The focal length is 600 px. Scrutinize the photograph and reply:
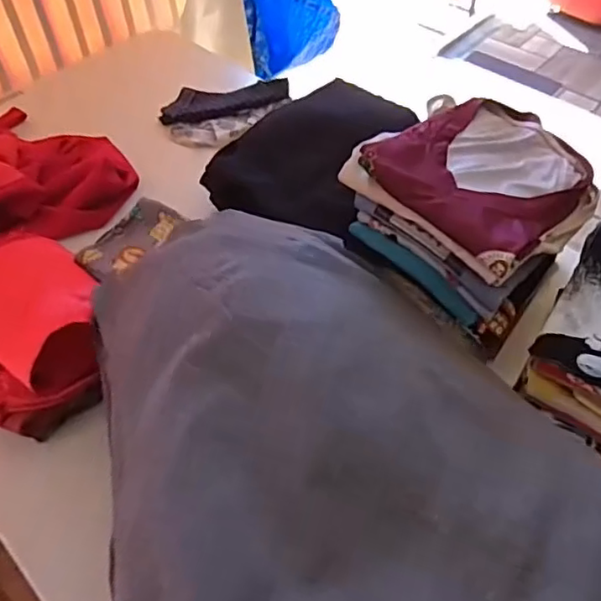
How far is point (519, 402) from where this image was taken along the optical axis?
0.566 m

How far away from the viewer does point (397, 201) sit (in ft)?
2.138

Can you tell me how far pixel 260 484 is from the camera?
47.0cm

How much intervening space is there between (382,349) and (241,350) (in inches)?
5.03

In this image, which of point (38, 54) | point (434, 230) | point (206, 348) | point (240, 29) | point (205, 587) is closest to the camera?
point (205, 587)

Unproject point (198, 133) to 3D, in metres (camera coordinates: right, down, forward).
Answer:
(-0.176, -0.293, 1.016)

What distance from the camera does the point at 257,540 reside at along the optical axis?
448 mm

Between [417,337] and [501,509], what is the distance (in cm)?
16.7

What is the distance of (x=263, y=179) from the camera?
84.2cm

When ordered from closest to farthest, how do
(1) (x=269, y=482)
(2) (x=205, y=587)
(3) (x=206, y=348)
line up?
(2) (x=205, y=587) < (1) (x=269, y=482) < (3) (x=206, y=348)

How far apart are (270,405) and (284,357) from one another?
0.155 ft

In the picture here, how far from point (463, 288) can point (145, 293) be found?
0.333 meters

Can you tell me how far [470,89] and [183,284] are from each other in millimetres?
1978

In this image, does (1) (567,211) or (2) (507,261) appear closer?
(2) (507,261)

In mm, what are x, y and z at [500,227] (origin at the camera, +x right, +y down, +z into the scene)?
(204, -76, 597)

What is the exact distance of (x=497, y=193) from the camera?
2.029ft

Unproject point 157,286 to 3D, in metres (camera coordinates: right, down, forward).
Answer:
(-0.145, -0.016, 0.613)

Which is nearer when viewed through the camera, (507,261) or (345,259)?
(507,261)

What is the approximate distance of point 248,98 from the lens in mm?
1029

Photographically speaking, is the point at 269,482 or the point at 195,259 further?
the point at 195,259

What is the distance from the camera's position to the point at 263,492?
46.7cm

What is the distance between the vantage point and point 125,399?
0.553m

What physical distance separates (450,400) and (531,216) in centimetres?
22.0
